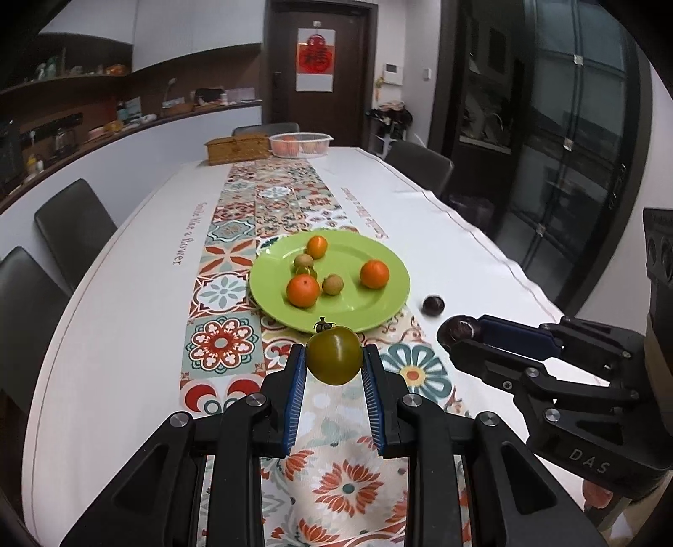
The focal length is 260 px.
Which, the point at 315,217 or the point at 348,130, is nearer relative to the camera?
the point at 315,217

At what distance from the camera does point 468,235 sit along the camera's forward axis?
0.51 meters

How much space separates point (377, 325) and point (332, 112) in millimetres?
2428

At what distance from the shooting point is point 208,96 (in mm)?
1459

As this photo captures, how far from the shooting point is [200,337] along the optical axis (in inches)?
11.08

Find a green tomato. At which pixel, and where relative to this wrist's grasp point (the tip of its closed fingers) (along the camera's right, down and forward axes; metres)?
(333, 354), offset (0.000, -0.005, -0.020)

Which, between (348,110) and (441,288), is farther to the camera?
(348,110)

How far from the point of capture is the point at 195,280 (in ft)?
1.18

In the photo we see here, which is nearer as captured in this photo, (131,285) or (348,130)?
(131,285)

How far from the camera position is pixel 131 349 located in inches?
9.95

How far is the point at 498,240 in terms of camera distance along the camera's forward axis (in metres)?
1.38

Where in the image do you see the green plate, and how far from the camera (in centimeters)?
(379, 312), 30.4 centimeters

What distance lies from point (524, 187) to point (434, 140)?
870 mm

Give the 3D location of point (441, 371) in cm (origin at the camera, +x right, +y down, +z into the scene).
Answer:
(12.1, 9.6, 26.1)

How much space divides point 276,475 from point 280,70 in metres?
2.59

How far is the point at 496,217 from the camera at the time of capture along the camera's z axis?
4.405 ft

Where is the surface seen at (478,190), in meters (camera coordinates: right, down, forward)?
(1.368, -0.901, 2.047)

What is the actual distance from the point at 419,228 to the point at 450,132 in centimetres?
169.4

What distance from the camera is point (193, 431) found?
0.06m
